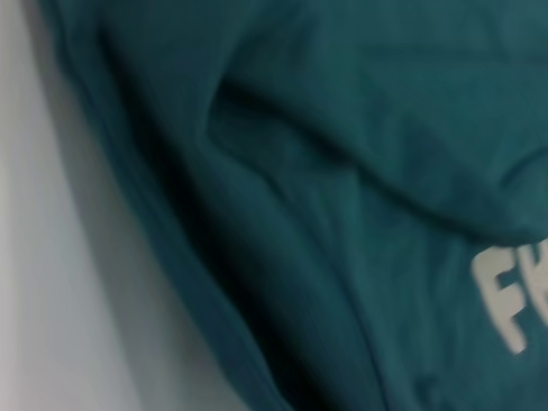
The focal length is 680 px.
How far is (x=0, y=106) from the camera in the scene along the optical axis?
20.5 centimetres

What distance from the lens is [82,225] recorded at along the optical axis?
212 millimetres

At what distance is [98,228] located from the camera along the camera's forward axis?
21.5cm

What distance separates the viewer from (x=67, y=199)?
0.211 metres

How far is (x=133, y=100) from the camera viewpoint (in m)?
0.228

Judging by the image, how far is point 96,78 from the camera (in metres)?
0.223

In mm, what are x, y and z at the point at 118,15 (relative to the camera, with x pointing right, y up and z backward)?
(-52, 63, -230)

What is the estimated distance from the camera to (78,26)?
223 millimetres

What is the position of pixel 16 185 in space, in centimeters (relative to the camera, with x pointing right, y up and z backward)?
(-7.5, 0.6, -20.3)

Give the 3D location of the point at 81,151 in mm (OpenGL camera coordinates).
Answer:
(-60, 17, -218)

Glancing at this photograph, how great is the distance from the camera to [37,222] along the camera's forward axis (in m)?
0.204

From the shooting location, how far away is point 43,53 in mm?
219
